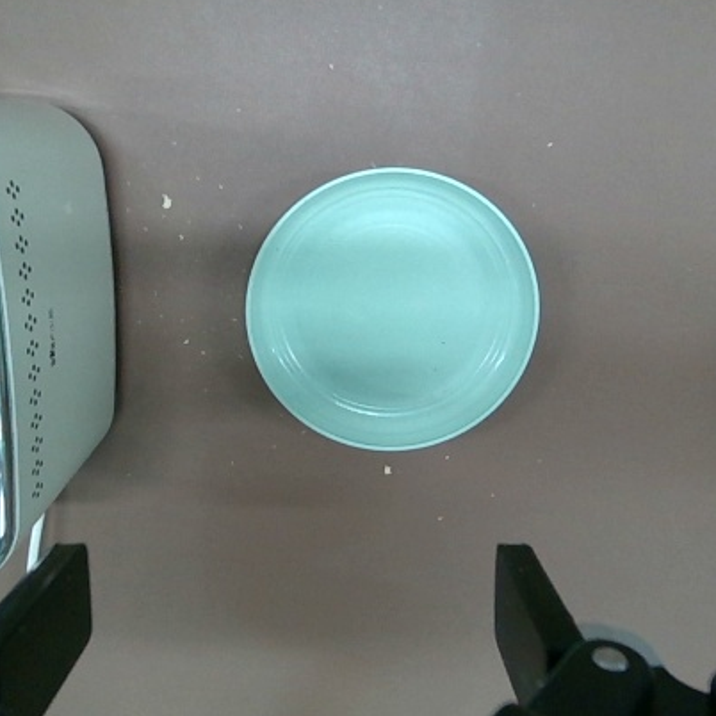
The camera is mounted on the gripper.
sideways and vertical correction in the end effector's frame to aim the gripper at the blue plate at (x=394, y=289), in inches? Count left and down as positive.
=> (-1.9, -1.6)
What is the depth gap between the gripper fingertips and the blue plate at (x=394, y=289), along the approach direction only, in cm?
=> 32.3
